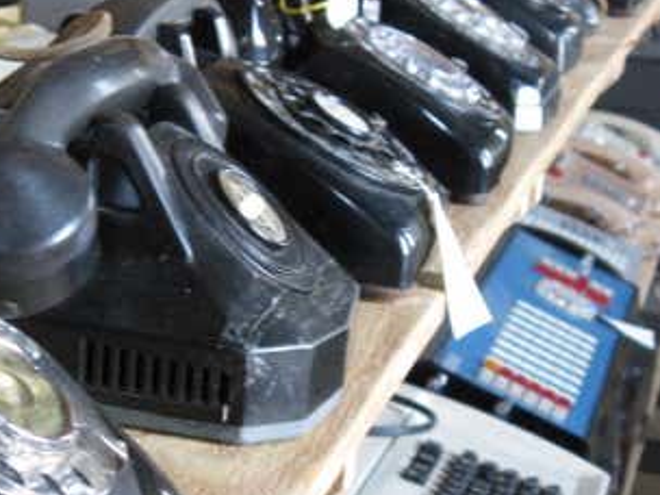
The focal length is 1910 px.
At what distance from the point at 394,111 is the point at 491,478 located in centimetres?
73

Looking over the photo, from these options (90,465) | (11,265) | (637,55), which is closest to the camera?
(90,465)

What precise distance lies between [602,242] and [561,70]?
0.96 meters

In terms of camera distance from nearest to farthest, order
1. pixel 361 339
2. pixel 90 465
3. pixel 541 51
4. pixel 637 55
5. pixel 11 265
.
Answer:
1. pixel 90 465
2. pixel 11 265
3. pixel 361 339
4. pixel 541 51
5. pixel 637 55

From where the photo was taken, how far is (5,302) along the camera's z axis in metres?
1.00

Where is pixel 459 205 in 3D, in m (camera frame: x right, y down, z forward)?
(0.11, -0.04, 1.61)

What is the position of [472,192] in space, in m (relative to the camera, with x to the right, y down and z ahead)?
(0.12, -0.05, 1.60)

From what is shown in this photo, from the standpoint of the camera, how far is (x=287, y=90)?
1405 mm

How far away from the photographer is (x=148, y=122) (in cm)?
116

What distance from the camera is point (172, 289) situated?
3.47 ft

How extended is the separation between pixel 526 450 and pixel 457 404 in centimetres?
10

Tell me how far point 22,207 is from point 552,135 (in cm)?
100

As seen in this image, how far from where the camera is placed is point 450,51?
184cm

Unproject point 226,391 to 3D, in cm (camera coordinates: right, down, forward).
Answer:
(-6, 8, 106)

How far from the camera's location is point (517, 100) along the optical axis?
73.5 inches

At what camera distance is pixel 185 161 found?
1.10 metres

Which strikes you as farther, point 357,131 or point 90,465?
point 357,131

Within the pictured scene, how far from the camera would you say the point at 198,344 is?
3.46ft

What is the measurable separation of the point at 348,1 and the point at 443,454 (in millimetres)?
718

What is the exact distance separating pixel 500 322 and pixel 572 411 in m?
0.18

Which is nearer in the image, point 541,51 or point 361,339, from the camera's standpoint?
point 361,339

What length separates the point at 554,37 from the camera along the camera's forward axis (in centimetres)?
213

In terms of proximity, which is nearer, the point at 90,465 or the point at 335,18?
the point at 90,465
